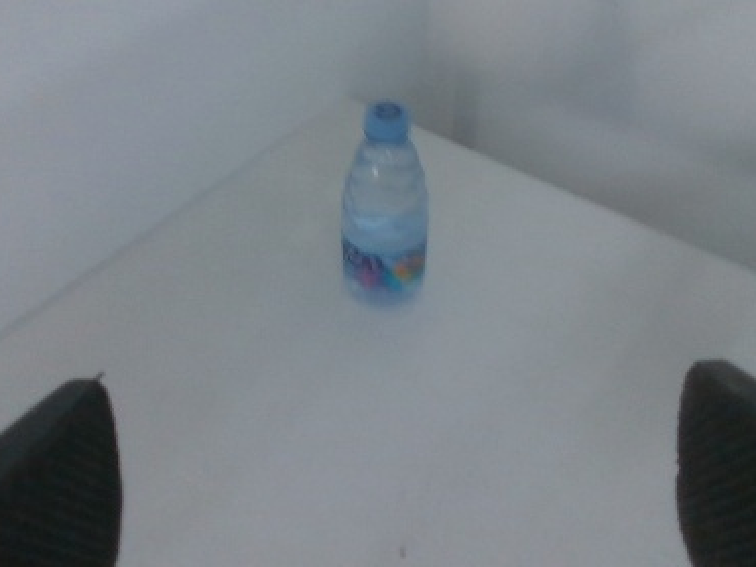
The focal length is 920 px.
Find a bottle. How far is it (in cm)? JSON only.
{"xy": [383, 202], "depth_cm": 65.0}
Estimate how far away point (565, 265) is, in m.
0.759
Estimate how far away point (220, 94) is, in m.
0.813
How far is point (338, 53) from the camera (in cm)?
92.5
